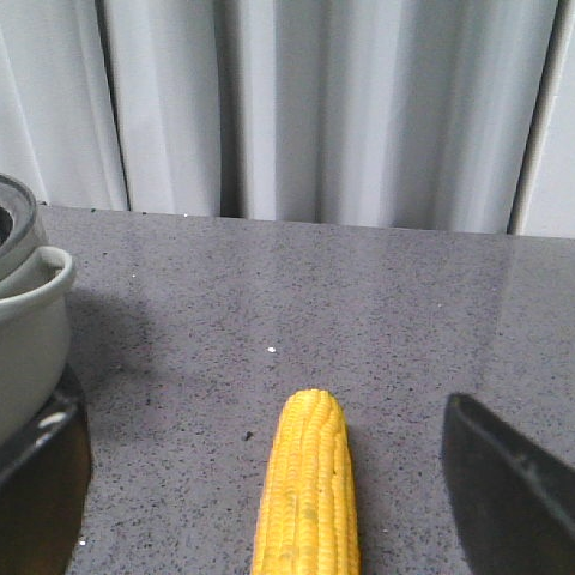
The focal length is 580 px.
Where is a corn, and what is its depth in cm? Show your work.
Position in the image: (307, 514)
Edges: (265, 482), (352, 482)
Size in pixels = 352 - 265 = 87 px
True size ≈ 4.6 cm
Distance from the camera = focal length * true size / size in pixels = 580 * 4.6 / 87 = 30.7 cm
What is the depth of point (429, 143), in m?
0.671
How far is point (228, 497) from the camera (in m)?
0.351
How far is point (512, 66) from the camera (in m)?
0.583
